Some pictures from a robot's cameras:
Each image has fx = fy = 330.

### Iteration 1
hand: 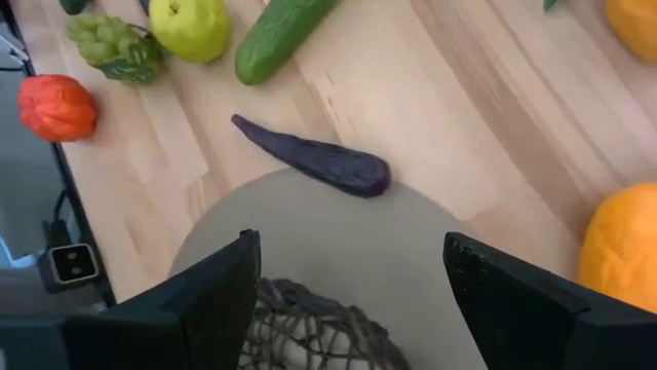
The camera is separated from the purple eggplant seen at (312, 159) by 28.2 centimeters.

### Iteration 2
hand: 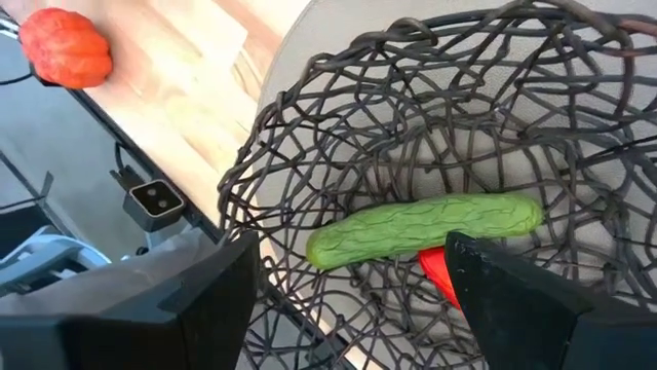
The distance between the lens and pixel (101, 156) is 173.3 centimeters.

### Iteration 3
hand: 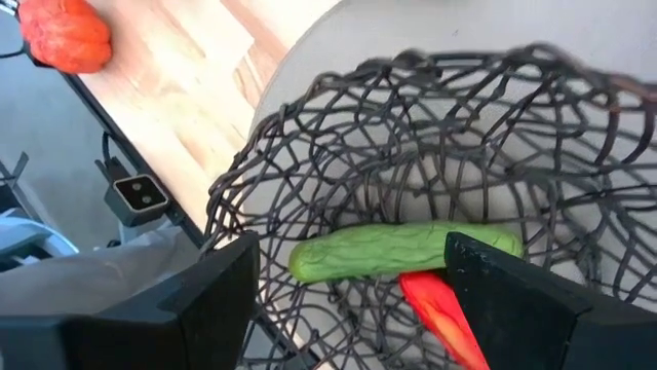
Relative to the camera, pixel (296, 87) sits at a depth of 29.3 centimeters.
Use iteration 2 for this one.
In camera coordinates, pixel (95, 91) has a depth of 40.2 centimeters.
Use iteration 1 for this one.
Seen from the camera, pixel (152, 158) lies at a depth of 38.6 centimeters.

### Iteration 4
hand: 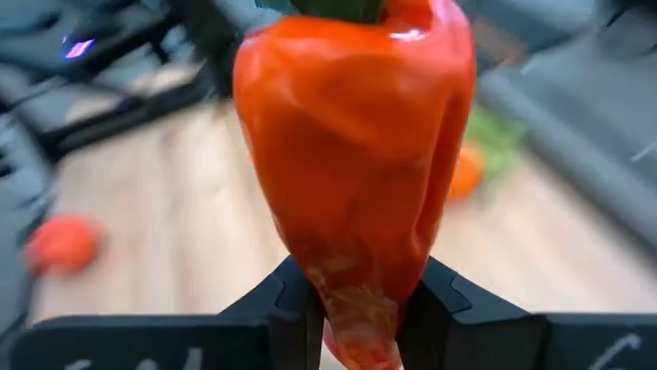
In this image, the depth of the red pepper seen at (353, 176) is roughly 5.4 centimeters.

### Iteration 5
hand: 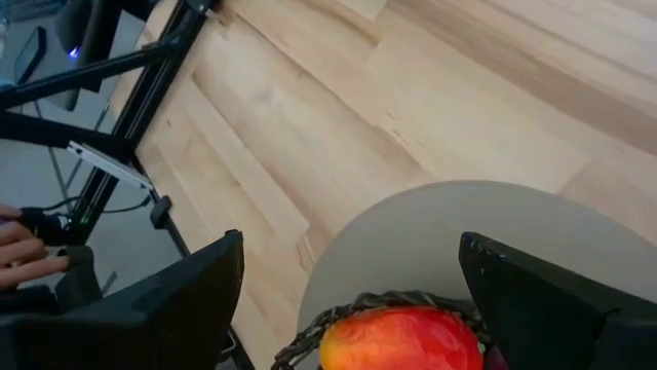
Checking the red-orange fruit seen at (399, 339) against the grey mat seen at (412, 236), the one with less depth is the red-orange fruit.
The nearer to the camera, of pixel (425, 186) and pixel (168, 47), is pixel (425, 186).
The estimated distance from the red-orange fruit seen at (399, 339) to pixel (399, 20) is 33.4 centimeters.
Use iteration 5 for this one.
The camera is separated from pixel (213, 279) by 8.1 centimeters.
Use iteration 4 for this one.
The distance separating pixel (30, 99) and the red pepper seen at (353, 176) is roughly 93.1 centimeters.
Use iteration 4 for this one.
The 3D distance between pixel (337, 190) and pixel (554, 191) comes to 49.4 centimeters.
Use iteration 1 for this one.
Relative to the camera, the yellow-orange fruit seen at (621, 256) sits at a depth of 19.5 centimeters.
